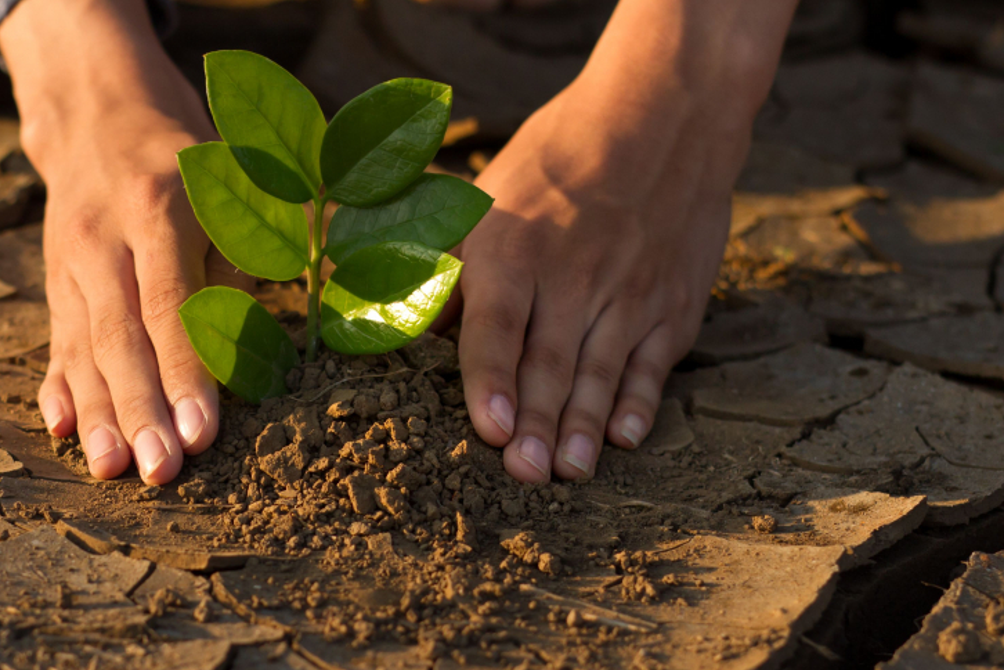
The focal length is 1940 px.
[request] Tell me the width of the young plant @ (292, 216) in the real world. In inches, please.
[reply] 4.8 inches
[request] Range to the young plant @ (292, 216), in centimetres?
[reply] 79.4 centimetres
